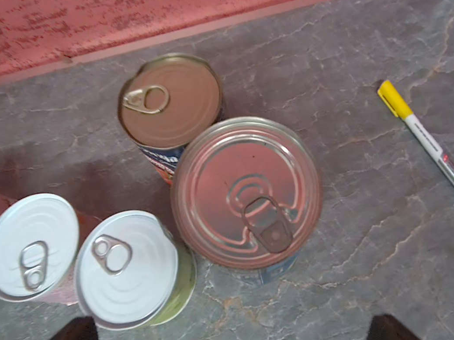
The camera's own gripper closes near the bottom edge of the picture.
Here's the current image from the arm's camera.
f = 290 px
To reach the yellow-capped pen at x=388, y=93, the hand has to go right.
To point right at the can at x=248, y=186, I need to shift 1.1 centimetres right and 0.3 centimetres up.
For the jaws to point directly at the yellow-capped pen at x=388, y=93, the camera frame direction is up.
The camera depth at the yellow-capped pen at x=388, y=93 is 29.5 centimetres.
